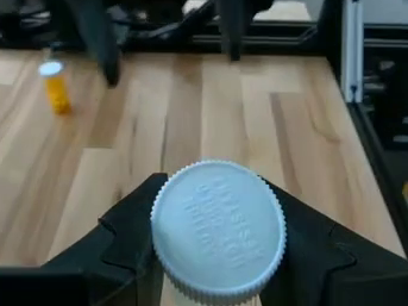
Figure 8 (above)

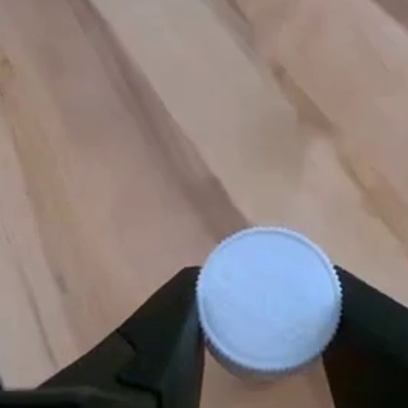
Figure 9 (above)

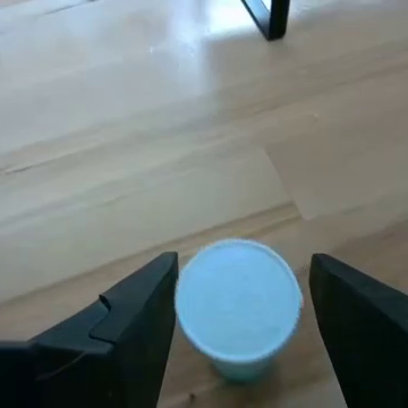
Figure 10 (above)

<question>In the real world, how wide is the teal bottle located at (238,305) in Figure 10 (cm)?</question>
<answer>2.5 cm</answer>
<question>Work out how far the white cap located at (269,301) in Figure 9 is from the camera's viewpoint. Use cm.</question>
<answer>8.8 cm</answer>
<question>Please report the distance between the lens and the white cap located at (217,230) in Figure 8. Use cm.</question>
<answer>7.2 cm</answer>
